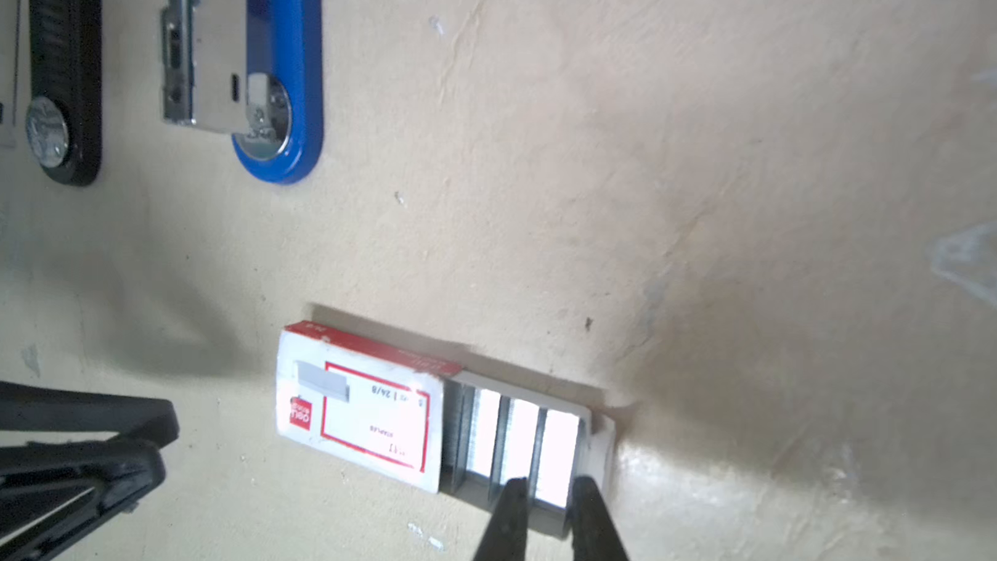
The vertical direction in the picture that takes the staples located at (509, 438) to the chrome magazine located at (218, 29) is up.
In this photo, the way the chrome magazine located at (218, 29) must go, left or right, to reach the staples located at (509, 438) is right.
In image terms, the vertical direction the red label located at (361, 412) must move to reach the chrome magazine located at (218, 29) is up.
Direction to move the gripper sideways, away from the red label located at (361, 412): right.
